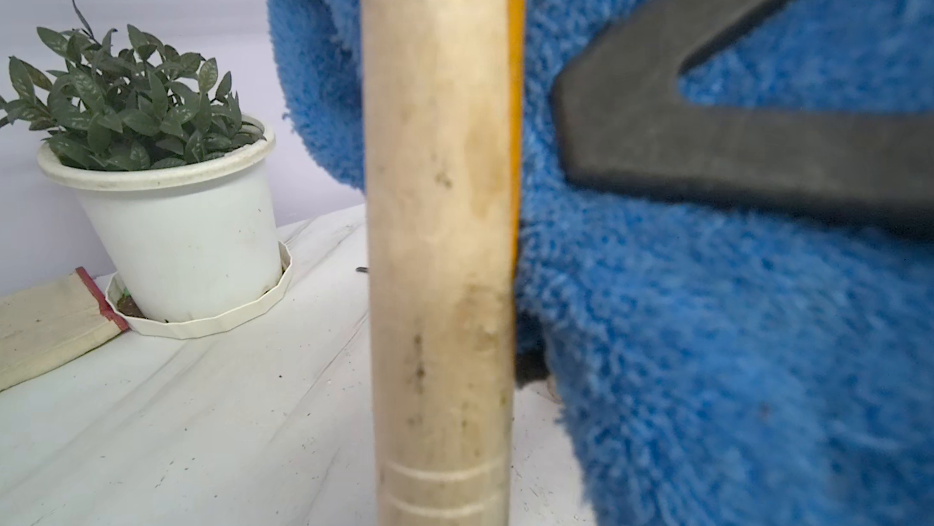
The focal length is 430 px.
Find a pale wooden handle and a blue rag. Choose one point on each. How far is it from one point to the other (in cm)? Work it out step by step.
Pale wooden handle: at (436, 39), depth ~ 5.2 cm
Blue rag: at (813, 387), depth ~ 5.1 cm
Difference in the image plane ~ 6.0 cm
Depth difference = 5.2 - 5.1 = 0.1 cm
Distance = sqrt(difference in the image plane**2 + depth difference**2) = sqrt(6.0**2 + 0.1**2) = 6.0 cm
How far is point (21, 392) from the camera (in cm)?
33.1
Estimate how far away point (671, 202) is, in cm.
5.7
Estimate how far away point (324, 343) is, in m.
0.386
